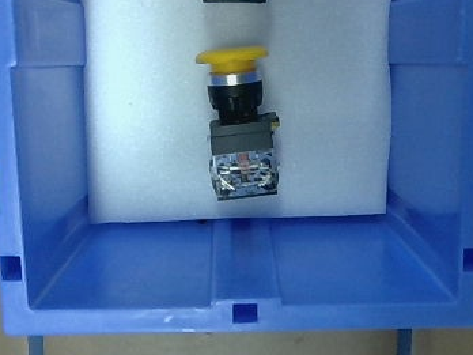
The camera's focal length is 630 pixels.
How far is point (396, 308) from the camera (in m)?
0.27
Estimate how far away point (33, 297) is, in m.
0.27
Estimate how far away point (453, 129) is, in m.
0.27
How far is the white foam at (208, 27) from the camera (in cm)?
35.0
